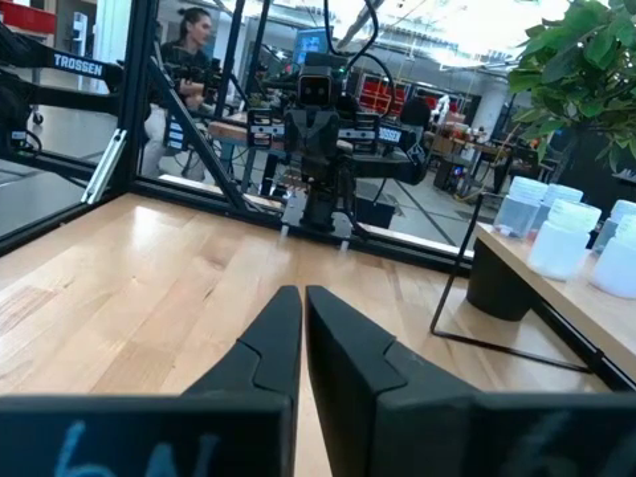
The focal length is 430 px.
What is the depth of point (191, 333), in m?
0.421
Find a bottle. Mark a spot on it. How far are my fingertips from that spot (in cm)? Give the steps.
Where the fingertips would meet: at (308, 307), depth ≈ 10.9 cm
Bottle: at (559, 251), depth ≈ 33.9 cm
Forward = object depth - fingertip depth = 33.9 - 10.9 = 23.0 cm
Right of the fingertips ≈ 22.4 cm
Down from the fingertips ≈ -0.5 cm
Straight-line distance = sqrt(forward^2 + right^2 + down^2) = sqrt(23.0^2 + 22.4^2 + (-0.5)^2) = 32.1 cm
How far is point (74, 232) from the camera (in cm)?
57.9
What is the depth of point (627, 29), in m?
0.443
